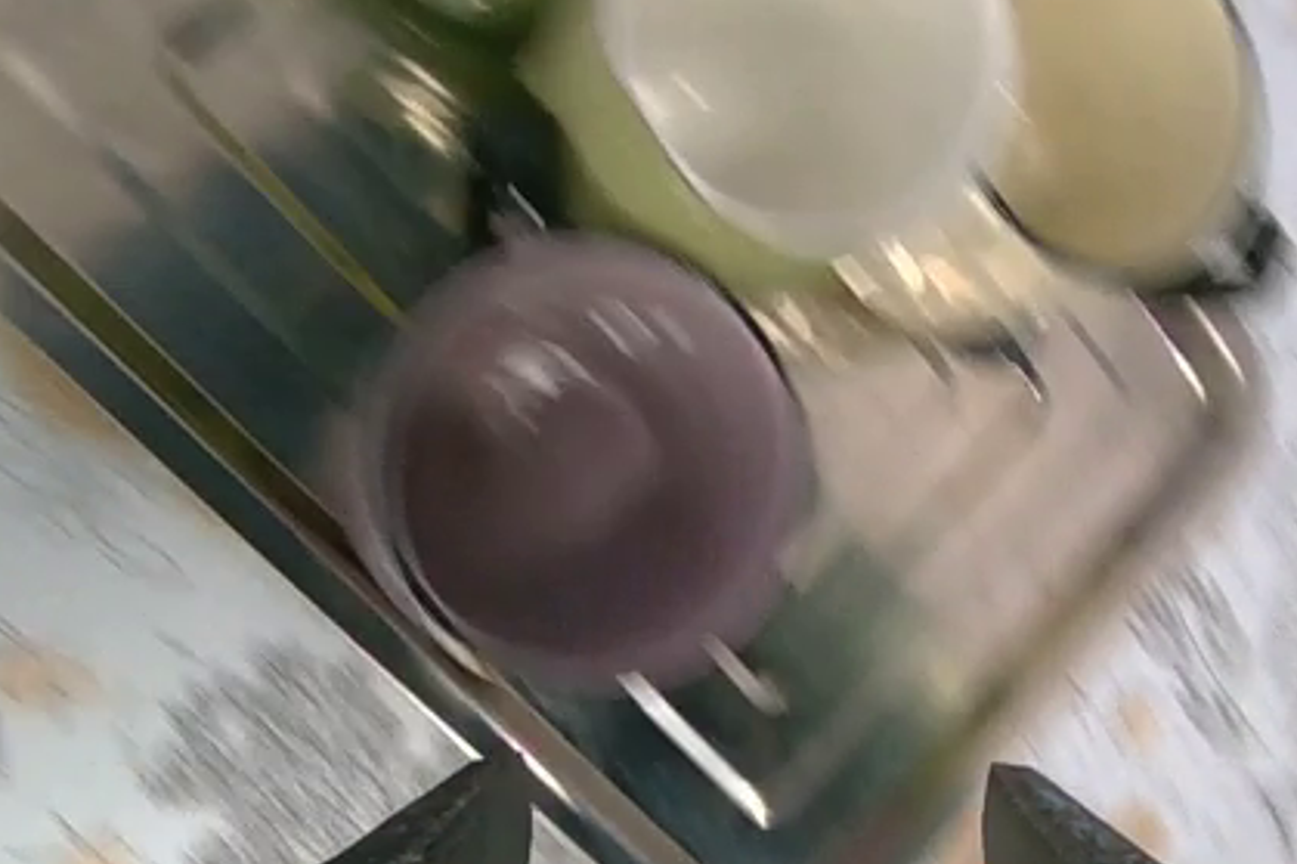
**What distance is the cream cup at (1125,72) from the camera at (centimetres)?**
30.6 cm.

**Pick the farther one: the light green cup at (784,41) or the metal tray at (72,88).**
That would be the metal tray.

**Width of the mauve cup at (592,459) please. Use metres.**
Around 0.090 m across.

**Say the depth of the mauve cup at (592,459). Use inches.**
Roughly 10.6 in.

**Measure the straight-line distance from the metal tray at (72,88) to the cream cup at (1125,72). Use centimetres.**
That's roughly 24.1 cm.

